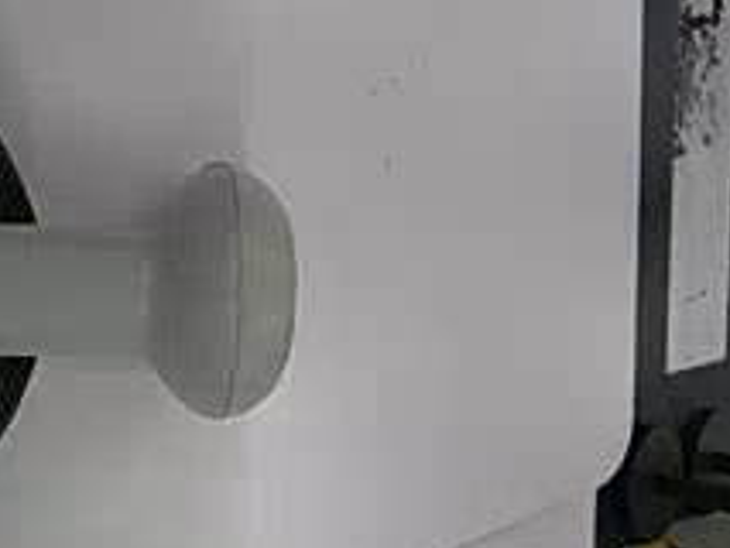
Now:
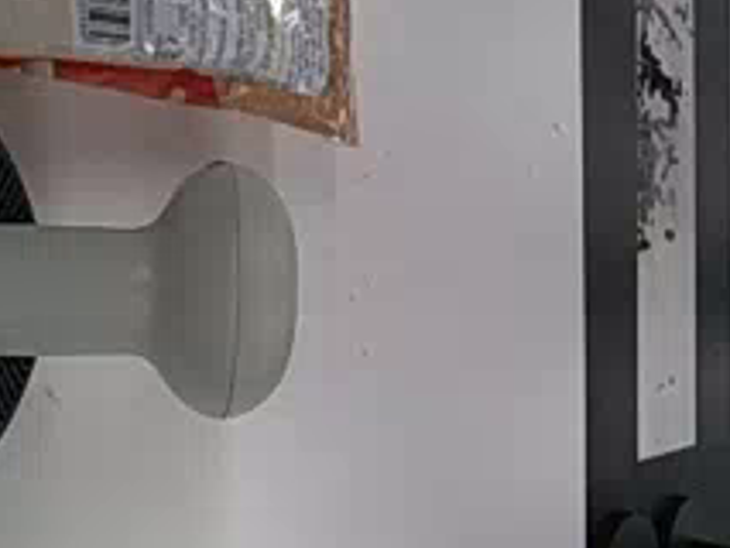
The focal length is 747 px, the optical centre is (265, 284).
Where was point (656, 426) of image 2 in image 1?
[685, 339]
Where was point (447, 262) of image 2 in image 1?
[485, 70]
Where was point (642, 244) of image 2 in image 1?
[678, 149]
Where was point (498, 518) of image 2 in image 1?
[538, 374]
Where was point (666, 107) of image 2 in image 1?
[709, 2]
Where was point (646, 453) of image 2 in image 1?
[674, 366]
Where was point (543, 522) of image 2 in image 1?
[587, 382]
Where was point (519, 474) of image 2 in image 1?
[562, 326]
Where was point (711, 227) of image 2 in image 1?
out of view
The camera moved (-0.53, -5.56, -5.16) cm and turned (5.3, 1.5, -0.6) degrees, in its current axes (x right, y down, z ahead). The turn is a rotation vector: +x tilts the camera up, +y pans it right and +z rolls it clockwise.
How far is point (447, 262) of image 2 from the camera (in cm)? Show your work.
Match in image 1: (485, 70)
Lens distortion: small
Corrected for the turn = (485, 70) rotated by (-5.3, -1.5, 0.6) degrees = (461, 146)
Disparity in y = 146 − 262 = -116 px
Pixels from centre = 146 − 284 = -138 px
Depth = (focal length × move down − pixels from centre × move ahead) / disparity = (747 × (-5.56) − (-138) × (-5.16)) / (-116) = (-4153.32 − 712.08) / (-116) = -4865.4 / (-116) = 41.9 cm
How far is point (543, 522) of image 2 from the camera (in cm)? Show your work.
Match in image 1: (587, 382)
Lens distortion: small
Corrected for the turn = (587, 382) rotated by (-5.3, -1.5, 0.6) degrees = (568, 455)
Disparity in y = 455 − 522 = -67 px
Pixels from centre = 455 − 284 = 171 px
Depth = (focal length × move down − pixels from centre × move ahead) / disparity = (747 × (-5.56) − 171 × (-5.16)) / (-67) = (-4153.32 − (-882.36)) / (-67) = -3270.96 / (-67) = 48.8 cm
